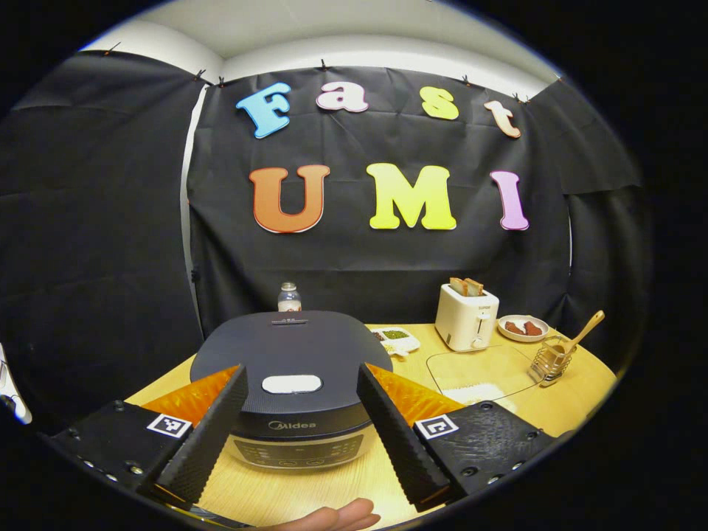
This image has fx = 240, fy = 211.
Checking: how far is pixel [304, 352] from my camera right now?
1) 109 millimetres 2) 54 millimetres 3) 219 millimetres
3
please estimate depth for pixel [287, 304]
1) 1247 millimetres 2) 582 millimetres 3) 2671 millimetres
2
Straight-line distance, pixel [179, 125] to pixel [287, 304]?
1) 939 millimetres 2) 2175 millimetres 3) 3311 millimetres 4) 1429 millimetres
1
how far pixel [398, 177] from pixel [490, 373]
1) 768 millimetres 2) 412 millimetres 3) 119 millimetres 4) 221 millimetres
1
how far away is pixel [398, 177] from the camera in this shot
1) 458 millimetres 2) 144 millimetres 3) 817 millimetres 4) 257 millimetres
3
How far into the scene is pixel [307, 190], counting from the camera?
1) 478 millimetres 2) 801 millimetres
2
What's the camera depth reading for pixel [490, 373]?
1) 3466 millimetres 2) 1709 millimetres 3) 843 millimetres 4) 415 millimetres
4
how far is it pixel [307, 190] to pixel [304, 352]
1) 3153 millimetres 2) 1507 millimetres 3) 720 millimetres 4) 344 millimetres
3
